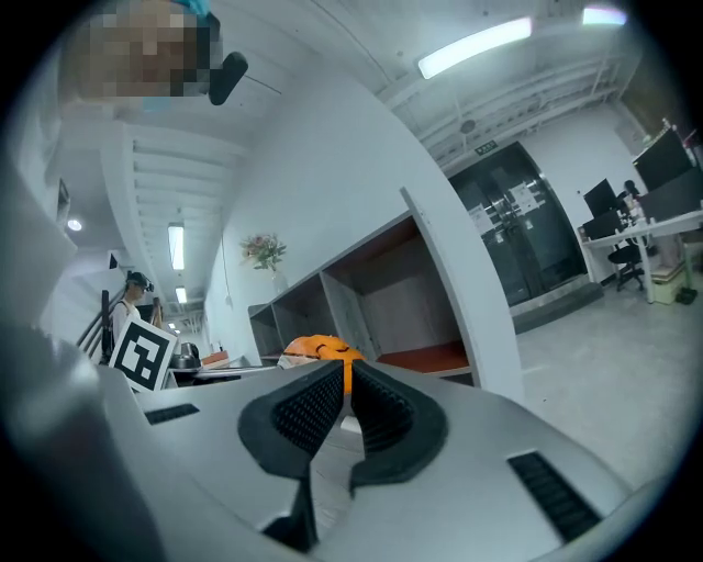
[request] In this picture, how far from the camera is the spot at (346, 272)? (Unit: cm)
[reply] Its depth is about 48.4 centimetres.
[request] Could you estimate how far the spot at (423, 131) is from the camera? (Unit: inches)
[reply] That's 65.0 inches.
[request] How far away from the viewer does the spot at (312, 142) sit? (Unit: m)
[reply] It's roughly 0.668 metres from the lens.
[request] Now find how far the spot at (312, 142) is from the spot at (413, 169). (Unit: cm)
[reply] Just about 58.0 centimetres.
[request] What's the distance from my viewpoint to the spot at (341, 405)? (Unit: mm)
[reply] I'd say 97 millimetres.
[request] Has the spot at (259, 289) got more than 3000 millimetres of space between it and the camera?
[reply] No.
